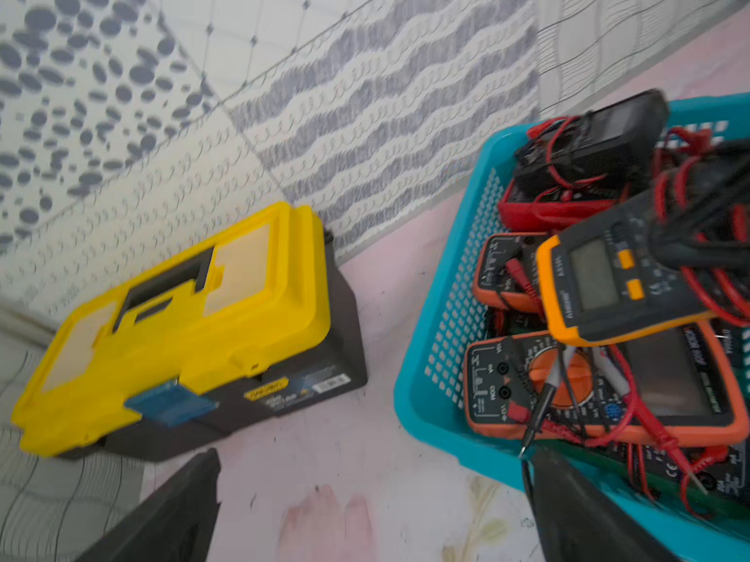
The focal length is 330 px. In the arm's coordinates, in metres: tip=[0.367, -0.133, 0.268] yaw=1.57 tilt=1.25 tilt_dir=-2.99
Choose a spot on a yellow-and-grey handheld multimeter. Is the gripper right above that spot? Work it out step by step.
Yellow-and-grey handheld multimeter: at (598, 283)
Going straight down, the gripper lands at: (507, 558)
Error right in the image ≈ 0.099 m
Error up in the image ≈ 0.094 m
Image right, in the arm's axes = (cos(yaw), sin(yaw)) = (cos(1.57), sin(1.57)) = (0.001, 1.000)
Image up, in the arm's axes = (-sin(yaw), cos(yaw)) = (-1.000, 0.001)
Move = error right × image right + error up × image up = 0.099 × (0.001, 1.000) + 0.094 × (-1.000, 0.001) = (-0.094, 0.099) m
Goal = tip + move = (0.367, -0.133) + (-0.094, 0.099) = (0.273, -0.034) m
Length of the move = √((-0.094)² + 0.099²) = 0.137 m
Lined up (within 0.02 m)? 0.137 ≥ 0.02, so no
